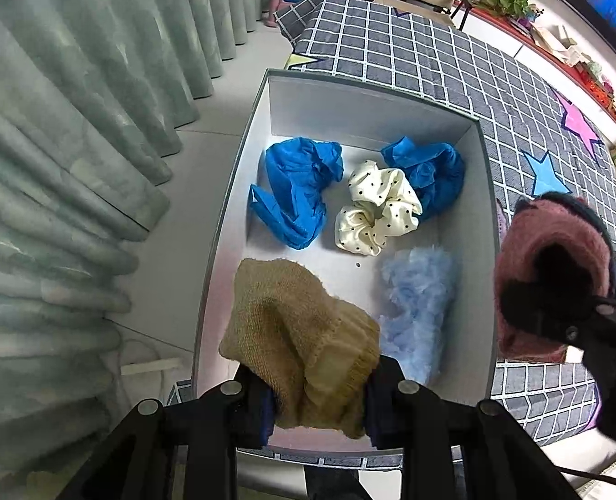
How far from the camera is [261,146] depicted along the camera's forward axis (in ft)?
0.812

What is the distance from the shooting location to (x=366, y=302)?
25.2 centimetres

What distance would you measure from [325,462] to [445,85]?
0.513m

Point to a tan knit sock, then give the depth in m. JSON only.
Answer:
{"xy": [297, 336], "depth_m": 0.080}

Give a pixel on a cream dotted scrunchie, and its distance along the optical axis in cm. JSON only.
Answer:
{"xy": [379, 210], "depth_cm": 23.2}

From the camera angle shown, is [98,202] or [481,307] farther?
[98,202]

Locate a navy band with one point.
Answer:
[552, 263]

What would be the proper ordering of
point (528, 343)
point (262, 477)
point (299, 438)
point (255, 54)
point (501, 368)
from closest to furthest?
point (528, 343) → point (299, 438) → point (501, 368) → point (262, 477) → point (255, 54)

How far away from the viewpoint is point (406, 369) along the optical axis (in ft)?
0.637

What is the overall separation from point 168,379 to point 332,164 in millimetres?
792

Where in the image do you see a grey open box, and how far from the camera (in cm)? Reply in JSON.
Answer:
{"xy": [480, 145], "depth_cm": 20.6}

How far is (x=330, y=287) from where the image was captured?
253mm

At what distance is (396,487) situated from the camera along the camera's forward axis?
0.622m

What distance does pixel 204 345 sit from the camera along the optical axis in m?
0.155

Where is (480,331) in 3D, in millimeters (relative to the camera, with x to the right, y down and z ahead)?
(130, 61, 176)

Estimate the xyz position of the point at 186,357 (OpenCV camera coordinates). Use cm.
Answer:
(-36.3, 31.4, 73.0)

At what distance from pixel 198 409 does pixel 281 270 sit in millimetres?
51

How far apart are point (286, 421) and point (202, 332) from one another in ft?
0.292

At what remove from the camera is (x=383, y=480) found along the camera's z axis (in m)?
0.629

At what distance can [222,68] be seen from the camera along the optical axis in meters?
0.977

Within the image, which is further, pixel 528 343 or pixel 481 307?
pixel 481 307
